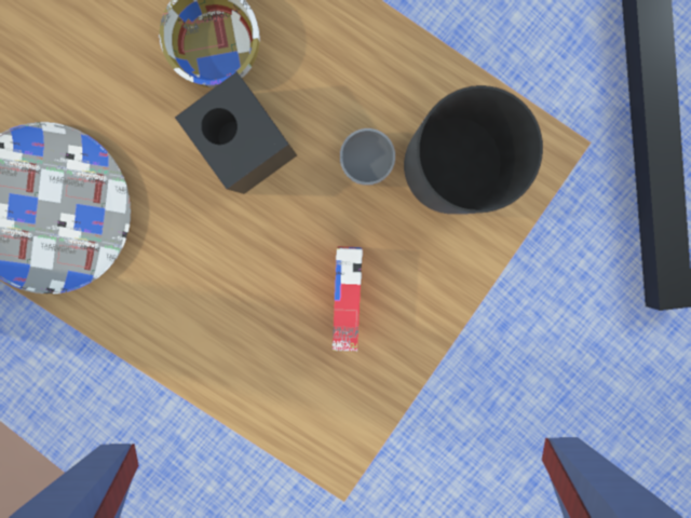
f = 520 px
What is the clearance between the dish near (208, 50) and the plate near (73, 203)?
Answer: Roughly 8.9 cm
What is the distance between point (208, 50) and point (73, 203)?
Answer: Roughly 17.4 cm
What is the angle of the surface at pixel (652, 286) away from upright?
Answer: Roughly 1°
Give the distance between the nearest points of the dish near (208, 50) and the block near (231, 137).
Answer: Roughly 0.9 cm
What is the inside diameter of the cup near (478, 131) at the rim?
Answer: Roughly 8.2 cm
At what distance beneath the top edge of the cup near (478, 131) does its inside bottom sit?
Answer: Roughly 9.1 cm
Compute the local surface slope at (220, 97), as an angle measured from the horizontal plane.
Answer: Roughly 0°
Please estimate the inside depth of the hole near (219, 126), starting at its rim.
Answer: Roughly 5.0 cm
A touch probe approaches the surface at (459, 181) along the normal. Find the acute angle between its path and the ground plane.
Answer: Roughly 90°
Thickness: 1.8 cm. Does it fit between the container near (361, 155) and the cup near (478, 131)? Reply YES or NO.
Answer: NO
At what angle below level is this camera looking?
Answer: Roughly 86°
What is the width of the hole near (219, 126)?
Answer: Roughly 2.7 cm
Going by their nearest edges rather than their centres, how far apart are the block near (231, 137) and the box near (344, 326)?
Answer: Roughly 8.3 cm
